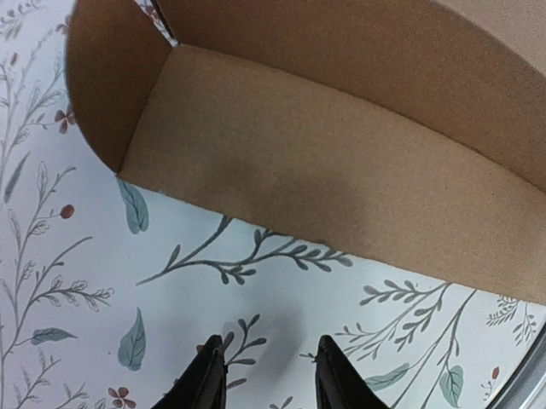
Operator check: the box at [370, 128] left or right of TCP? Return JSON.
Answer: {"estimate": "right"}
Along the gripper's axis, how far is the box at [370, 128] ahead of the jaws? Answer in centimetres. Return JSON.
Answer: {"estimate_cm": 4.6}
